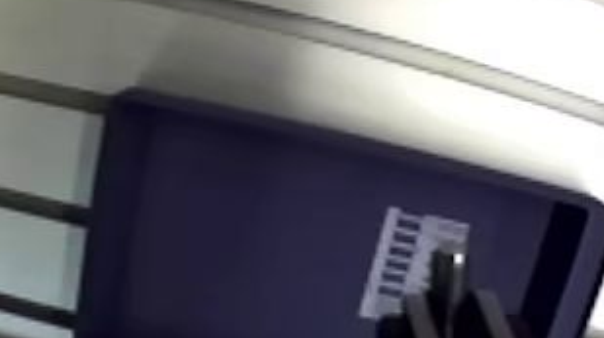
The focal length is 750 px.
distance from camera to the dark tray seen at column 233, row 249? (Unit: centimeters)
31.4 cm
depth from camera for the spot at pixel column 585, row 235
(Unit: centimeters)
29.0 cm
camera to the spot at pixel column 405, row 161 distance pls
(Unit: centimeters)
28.6 cm
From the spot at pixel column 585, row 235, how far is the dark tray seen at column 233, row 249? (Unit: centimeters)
14.6 cm
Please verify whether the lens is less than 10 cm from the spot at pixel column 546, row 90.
no
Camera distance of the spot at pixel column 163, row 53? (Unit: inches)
11.9 in
